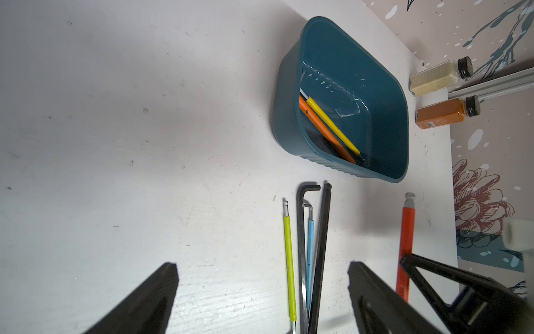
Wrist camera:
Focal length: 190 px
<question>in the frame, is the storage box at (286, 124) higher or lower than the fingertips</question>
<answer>In the frame, the storage box at (286, 124) appears higher than the fingertips.</answer>
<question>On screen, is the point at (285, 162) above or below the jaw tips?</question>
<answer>The point at (285, 162) appears above the jaw tips in the frame.</answer>
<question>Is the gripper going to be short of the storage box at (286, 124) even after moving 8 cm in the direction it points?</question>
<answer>yes</answer>
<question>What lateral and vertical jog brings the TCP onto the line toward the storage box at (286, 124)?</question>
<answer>Move 2.6 cm right and 2.8 cm up.</answer>
